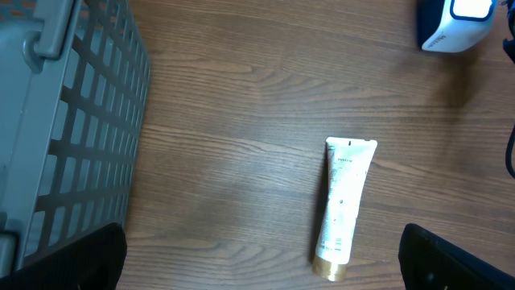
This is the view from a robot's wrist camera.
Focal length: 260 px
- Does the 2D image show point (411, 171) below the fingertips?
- No.
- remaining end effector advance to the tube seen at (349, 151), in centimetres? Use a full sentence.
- In the pointing direction, the distance still to close between the jaws and the tube seen at (349, 151) is 28.4 cm.
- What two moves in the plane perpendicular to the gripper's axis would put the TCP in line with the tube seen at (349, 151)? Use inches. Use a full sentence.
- In the gripper's own frame, pointing the fingers straight at the tube seen at (349, 151) calls for a shift of 5.4 in to the right and 4.4 in down.
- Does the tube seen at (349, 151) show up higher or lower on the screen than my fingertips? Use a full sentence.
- The tube seen at (349, 151) is higher in the shot.
